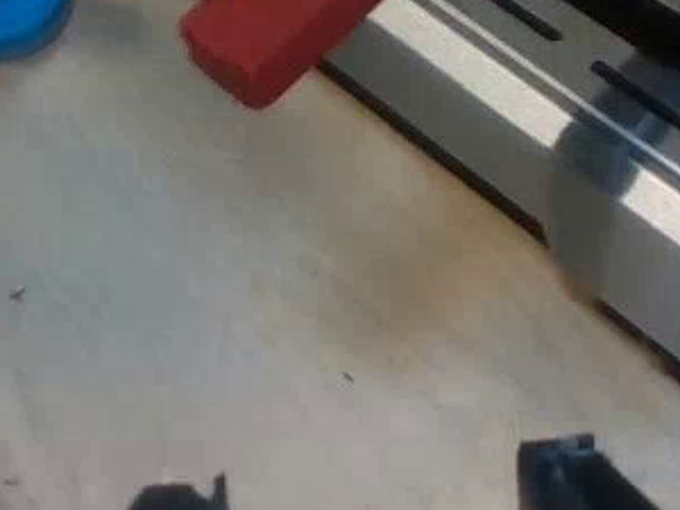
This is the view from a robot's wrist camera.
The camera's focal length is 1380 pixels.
Q1. Please report the distance between the lens and pixel column 114, row 268. Roughly is fine.
A1. 0.42 m.

Q2. What is the direct line distance between pixel column 268, row 141 and pixel column 53, row 289? Roughly is fine.
A2. 0.08 m.

Q3. Given pixel column 143, row 486 and pixel column 268, row 141, return the one farther from the camera.
A3. Pixel column 268, row 141.

Q4. How far is pixel column 347, row 159 from me, looking through this camera? Roughly is fine.
A4. 0.44 m.

Q5. Distance of pixel column 53, row 289 from the lens? Roughly is fine.
A5. 0.42 m.

